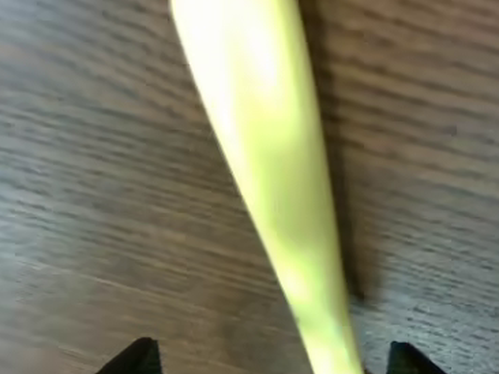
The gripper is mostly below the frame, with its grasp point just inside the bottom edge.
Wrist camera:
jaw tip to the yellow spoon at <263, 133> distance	5 cm
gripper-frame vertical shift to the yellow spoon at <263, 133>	5 cm up
